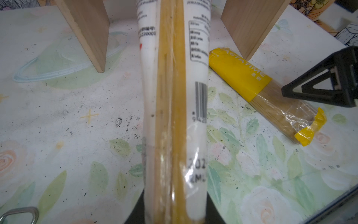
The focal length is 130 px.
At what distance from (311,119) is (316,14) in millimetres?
562

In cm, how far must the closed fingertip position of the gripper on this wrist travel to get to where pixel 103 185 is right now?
16.7

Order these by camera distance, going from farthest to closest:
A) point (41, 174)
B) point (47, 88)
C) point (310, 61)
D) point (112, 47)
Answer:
point (310, 61) > point (112, 47) > point (47, 88) > point (41, 174)

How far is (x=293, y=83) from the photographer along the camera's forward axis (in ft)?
0.675

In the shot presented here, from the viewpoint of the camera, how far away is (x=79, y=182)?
0.200 m

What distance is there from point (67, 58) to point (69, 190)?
288 millimetres

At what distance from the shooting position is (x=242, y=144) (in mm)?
244

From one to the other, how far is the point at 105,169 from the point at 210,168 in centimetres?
17.9

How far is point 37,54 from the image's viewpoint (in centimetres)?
31.4

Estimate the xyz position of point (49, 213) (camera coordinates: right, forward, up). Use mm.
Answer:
(-180, 181, -142)

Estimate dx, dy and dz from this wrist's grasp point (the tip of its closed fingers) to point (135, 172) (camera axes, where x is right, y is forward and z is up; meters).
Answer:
(-0.064, 0.117, -0.050)

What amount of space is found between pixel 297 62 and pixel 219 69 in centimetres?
25.8

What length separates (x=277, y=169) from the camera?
22.7 centimetres

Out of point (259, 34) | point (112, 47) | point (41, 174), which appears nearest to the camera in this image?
point (41, 174)

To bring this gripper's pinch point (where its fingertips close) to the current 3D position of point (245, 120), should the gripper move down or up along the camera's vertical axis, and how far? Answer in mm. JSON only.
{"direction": "up", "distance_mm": 26}

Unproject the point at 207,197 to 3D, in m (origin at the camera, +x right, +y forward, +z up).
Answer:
(0.016, 0.061, -0.040)

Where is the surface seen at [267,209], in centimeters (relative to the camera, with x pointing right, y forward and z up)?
(14.8, 20.0, -15.1)

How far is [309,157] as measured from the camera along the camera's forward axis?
0.789ft

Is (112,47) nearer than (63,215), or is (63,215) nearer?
(63,215)

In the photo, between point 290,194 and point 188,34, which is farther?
point 290,194

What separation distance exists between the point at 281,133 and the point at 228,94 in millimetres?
128

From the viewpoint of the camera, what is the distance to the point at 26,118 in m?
0.240

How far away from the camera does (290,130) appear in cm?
24.6

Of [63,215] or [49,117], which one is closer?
[63,215]

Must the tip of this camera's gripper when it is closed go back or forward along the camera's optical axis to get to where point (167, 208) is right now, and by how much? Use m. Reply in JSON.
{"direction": "back", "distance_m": 0.041}

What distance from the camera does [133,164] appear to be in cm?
21.6

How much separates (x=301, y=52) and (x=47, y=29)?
0.758 metres
